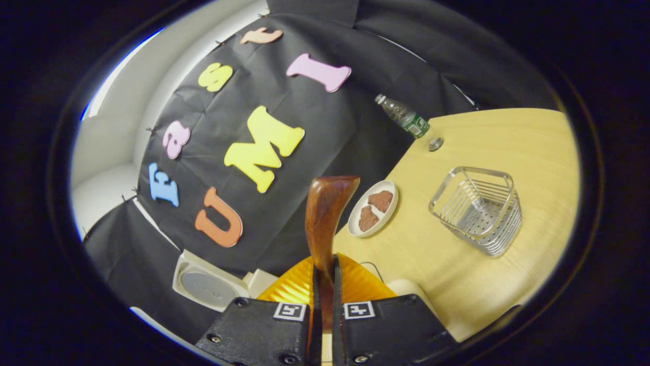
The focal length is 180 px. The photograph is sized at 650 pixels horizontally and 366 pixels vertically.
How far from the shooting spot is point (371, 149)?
2.171ft

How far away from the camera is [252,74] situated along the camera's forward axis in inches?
24.83

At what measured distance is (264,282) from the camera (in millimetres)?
573

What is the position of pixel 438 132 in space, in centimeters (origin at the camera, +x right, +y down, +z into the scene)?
(38.9, -20.2, 47.2)

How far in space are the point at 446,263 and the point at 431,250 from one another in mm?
49

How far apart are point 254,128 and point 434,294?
33.19 inches

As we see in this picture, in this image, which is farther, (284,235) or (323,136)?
(284,235)

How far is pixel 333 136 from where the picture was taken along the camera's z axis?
2.160ft

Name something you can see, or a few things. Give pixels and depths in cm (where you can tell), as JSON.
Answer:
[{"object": "plastic bottle", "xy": [405, 115], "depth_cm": 37.4}, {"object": "wire chopstick holder", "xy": [476, 207]}, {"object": "white plate", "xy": [374, 207], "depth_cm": 51.4}]

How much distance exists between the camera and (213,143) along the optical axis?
694mm

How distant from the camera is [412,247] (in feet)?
0.936

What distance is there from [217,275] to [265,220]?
0.438 meters

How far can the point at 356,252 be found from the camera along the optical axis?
0.450 metres

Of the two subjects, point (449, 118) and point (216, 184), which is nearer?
point (449, 118)

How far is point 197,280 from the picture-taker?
27.9 centimetres

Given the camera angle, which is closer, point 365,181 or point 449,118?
point 449,118

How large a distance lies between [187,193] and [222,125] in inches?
18.23

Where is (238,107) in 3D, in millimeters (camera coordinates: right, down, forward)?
(-412, -413, 671)
